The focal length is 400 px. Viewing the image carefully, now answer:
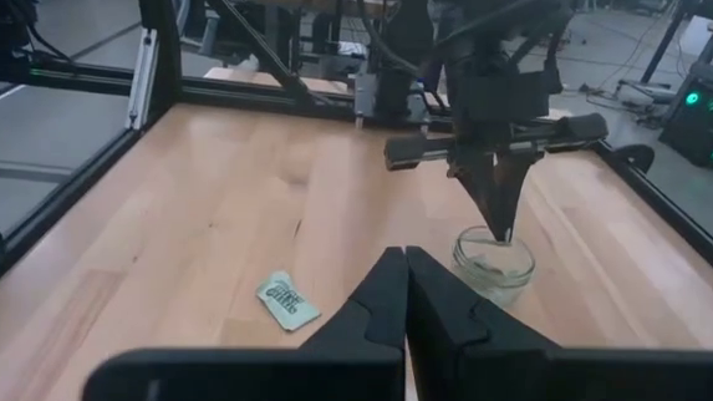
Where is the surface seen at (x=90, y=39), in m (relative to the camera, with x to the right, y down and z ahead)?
(-2.136, -1.294, 3.264)

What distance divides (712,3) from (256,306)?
461.0cm

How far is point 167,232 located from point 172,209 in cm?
3.8

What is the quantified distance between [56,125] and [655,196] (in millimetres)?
2680

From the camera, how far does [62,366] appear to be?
0.901 feet

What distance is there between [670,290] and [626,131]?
3.49 metres

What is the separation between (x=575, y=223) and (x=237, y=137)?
1.534 feet

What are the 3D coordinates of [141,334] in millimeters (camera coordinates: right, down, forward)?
(-161, 100, 304)

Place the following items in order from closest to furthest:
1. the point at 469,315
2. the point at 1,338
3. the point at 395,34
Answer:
1. the point at 469,315
2. the point at 1,338
3. the point at 395,34

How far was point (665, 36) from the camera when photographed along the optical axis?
12.489 feet

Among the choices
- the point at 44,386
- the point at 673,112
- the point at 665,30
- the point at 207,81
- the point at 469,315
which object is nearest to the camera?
the point at 469,315

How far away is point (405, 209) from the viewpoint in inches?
18.94

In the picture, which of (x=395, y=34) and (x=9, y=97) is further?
(x=9, y=97)

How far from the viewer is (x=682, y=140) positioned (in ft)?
10.14

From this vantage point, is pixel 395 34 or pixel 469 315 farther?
pixel 395 34

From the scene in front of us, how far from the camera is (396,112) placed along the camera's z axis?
66.5 cm

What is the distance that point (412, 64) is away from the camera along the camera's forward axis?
1.977 feet

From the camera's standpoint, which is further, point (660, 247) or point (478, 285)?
point (660, 247)

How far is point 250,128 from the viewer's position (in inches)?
23.70

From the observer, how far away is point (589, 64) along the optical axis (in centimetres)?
428.9

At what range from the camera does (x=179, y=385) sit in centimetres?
3.4

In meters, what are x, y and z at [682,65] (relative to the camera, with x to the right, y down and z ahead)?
(3.014, -1.248, 3.621)

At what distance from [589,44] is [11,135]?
5.14 m
